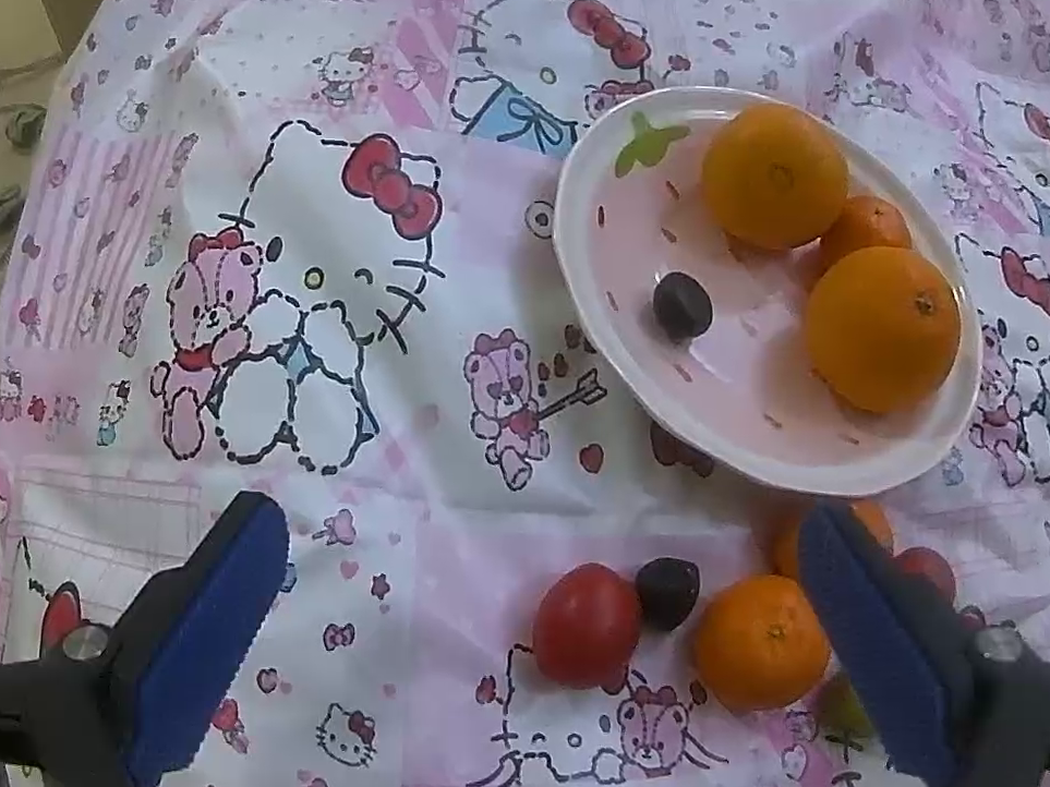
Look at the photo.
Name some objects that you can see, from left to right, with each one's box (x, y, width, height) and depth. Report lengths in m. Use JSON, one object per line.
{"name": "red fruit", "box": [532, 562, 109, 127], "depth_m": 0.179}
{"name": "pink plate", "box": [553, 87, 428, 410], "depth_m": 0.277}
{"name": "green fruit", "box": [635, 557, 65, 74], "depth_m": 0.196}
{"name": "orange fruit", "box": [692, 574, 139, 138], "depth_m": 0.177}
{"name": "orange fruit", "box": [701, 102, 148, 149], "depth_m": 0.256}
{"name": "orange fruit", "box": [771, 499, 124, 80], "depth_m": 0.210}
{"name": "orange fruit", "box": [804, 246, 157, 167], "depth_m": 0.221}
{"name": "orange fruit", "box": [816, 194, 97, 80], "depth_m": 0.264}
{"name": "green fruit", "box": [817, 671, 59, 68], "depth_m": 0.184}
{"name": "red fruit", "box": [894, 546, 62, 59], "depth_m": 0.203}

